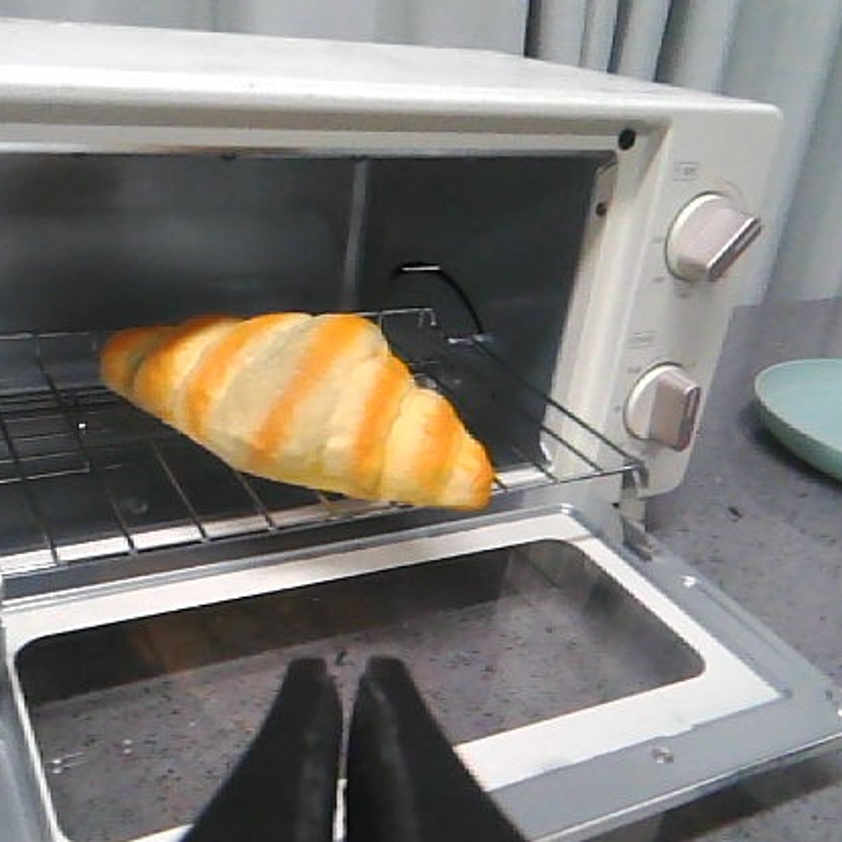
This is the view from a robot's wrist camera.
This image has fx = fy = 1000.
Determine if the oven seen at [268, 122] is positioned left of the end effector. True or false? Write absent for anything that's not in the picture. True.
